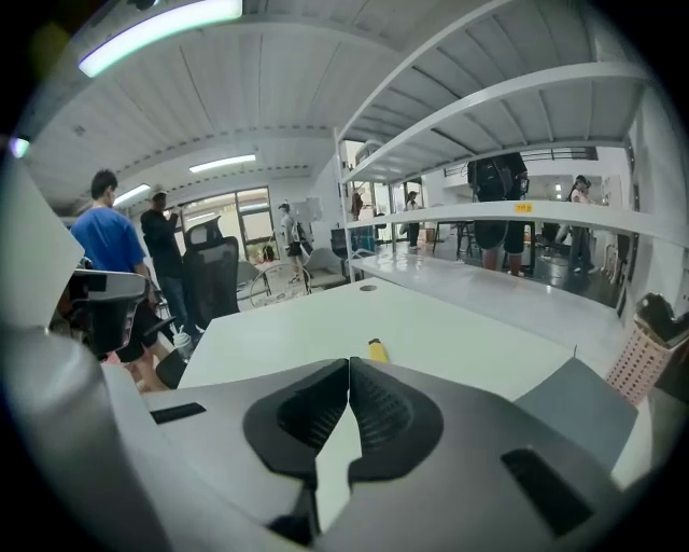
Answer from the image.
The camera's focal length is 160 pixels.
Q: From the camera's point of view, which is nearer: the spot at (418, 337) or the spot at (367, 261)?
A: the spot at (418, 337)
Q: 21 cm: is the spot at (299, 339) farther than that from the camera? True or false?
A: true
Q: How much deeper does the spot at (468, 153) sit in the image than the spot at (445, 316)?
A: approx. 47.6 cm
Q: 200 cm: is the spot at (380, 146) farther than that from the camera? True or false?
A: false
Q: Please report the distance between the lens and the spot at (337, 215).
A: approx. 511.0 cm
